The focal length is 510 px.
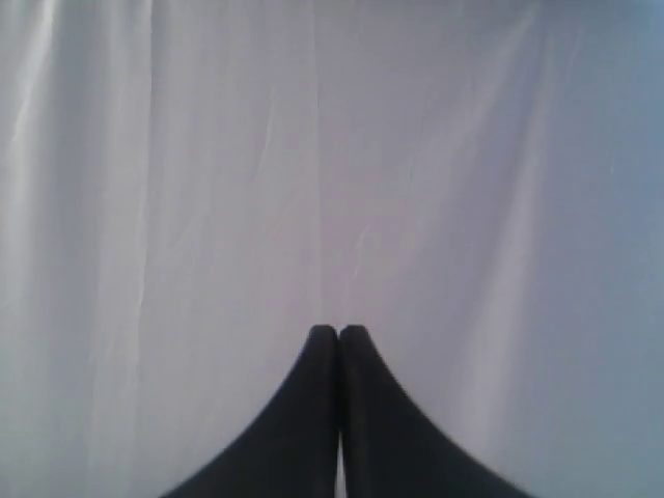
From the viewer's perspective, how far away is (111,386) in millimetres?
371

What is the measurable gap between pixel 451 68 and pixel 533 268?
167mm

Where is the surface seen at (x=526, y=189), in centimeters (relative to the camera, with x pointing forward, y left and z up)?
(39.4, -15.0, 2.8)

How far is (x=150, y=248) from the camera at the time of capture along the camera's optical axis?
1.272 ft

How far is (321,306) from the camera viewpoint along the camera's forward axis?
0.375m

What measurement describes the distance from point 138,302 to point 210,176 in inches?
4.25

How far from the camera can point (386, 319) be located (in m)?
0.373

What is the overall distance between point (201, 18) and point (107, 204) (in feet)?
0.547

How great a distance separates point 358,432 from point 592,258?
0.368m

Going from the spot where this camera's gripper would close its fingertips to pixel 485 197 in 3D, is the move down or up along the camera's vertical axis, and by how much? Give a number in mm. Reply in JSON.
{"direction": "up", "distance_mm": 54}

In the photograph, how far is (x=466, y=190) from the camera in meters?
0.392

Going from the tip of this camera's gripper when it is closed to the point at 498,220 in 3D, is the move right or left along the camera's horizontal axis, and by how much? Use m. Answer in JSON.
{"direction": "right", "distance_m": 0.126}

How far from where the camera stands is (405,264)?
0.382 meters

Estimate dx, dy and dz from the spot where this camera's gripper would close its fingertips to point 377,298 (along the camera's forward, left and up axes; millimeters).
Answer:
(257, -33, -22)

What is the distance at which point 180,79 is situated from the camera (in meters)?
0.409

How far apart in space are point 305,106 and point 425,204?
0.401 ft

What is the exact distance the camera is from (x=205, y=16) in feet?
1.359

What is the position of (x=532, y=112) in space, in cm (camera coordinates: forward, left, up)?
(40.4, -15.9, 8.9)

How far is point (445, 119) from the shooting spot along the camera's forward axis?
0.402 metres

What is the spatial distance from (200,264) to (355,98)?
176 mm

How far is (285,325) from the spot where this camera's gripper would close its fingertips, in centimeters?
25.9

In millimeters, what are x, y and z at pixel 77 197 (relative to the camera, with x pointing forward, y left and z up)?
(400, 197, 22)
